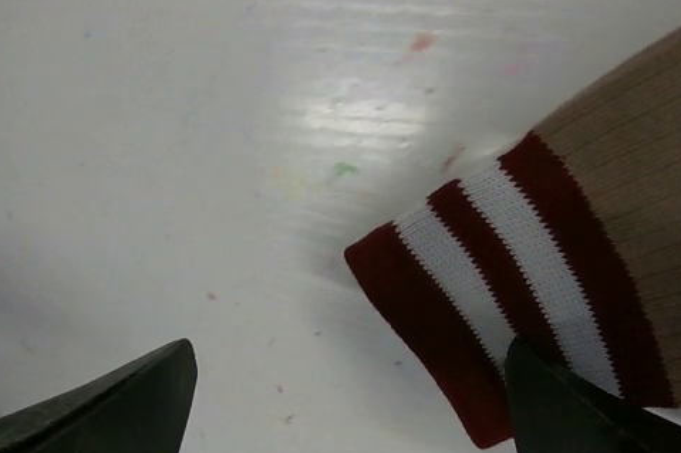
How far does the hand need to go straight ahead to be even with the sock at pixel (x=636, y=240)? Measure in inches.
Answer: Approx. 0.3 inches.
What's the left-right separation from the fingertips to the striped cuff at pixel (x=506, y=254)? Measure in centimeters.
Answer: Estimate: 4.0 centimeters to the right.
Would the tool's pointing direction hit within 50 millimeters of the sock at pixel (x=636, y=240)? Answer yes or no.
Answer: no
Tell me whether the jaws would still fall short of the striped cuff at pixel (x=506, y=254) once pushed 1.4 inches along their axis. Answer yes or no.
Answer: no
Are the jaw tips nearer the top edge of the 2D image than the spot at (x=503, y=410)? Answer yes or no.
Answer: Yes.
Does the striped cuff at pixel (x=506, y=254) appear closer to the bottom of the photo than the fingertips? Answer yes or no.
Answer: No.
